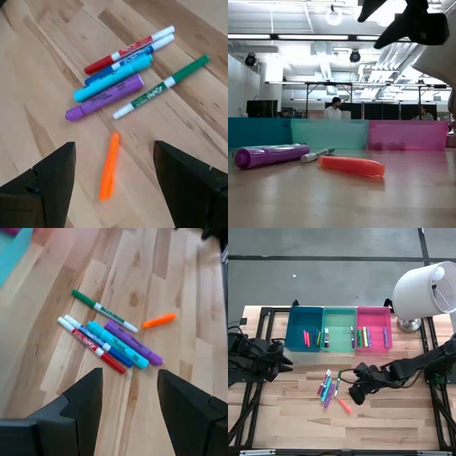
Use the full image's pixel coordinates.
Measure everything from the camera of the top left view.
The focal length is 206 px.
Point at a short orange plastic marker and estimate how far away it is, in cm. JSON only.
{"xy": [108, 166], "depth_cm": 27.0}
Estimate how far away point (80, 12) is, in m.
0.349
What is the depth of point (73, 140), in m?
0.308
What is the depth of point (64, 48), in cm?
34.9
